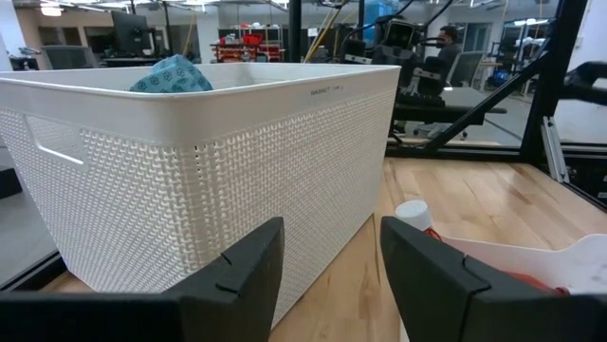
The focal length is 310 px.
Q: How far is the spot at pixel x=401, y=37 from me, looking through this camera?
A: 20.8in
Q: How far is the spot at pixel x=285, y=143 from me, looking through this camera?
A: 8.8in
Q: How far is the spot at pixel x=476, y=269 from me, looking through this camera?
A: 2.6in
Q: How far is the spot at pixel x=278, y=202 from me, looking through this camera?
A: 9.4in
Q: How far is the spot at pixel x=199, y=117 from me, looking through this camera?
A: 6.2in
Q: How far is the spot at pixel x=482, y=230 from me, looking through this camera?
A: 17.2in
